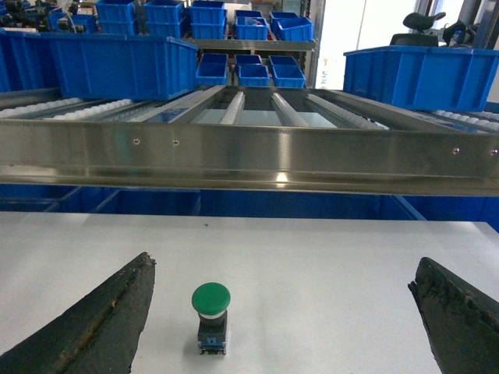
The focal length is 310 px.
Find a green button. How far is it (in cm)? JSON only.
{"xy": [212, 296], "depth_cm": 30.5}
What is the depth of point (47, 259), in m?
0.44
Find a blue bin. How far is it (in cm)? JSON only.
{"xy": [127, 78], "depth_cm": 88.0}
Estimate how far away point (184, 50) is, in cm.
102.3
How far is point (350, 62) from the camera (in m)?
1.18
